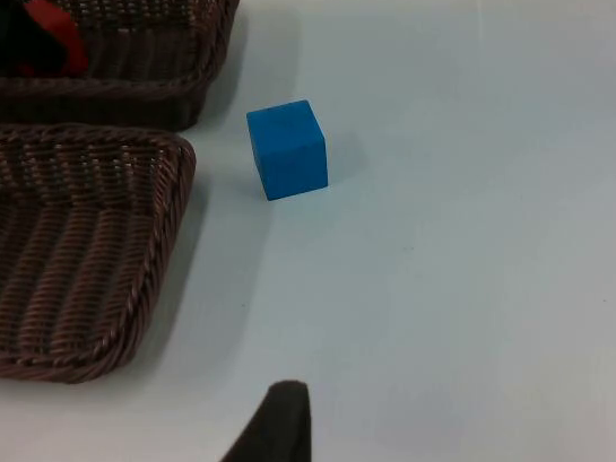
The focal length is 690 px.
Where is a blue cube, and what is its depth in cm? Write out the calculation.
Position in the image: (287, 149)
Opposite edges: (279, 105), (300, 194)
Size in the image = √((300 − 279)² + (194 − 105)²) = 91 px
Real size ≈ 6.9 cm
Depth = focal length × real size / size in the image = 690 × 6.9 / 91 = 52.3 cm
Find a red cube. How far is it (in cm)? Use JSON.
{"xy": [58, 25], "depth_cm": 56.4}
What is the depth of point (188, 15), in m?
0.640
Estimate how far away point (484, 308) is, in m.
0.454
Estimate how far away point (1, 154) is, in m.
0.498
